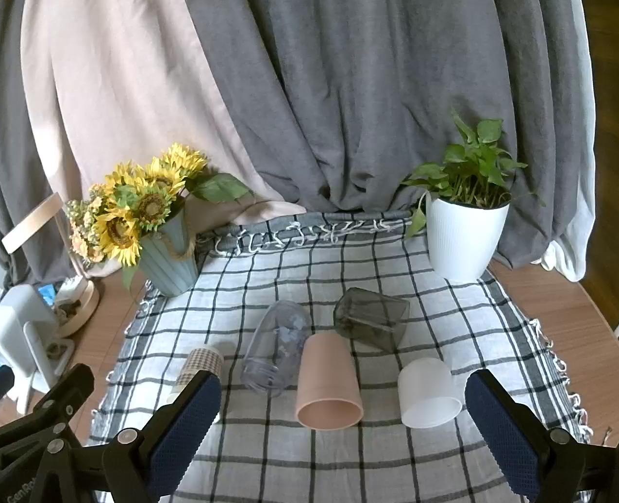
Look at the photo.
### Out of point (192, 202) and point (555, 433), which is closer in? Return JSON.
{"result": "point (555, 433)"}

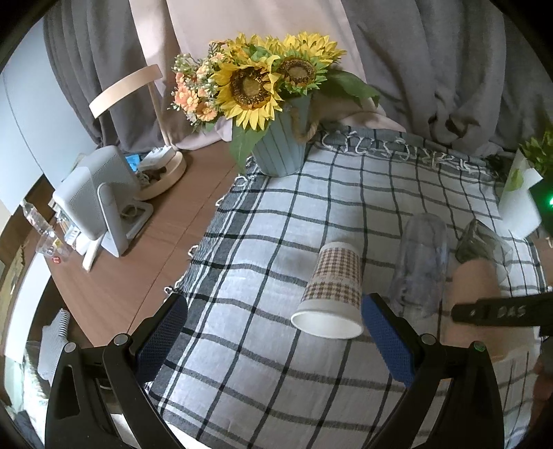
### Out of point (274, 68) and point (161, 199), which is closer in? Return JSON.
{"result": "point (274, 68)"}

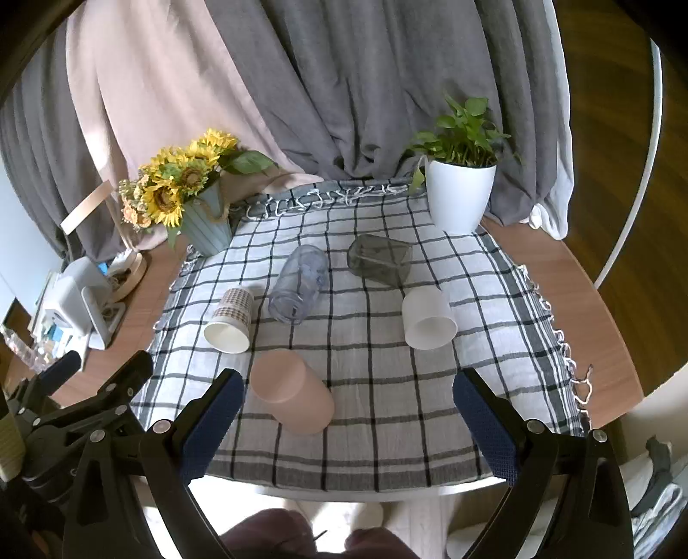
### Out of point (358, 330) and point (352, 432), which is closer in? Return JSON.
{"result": "point (352, 432)"}

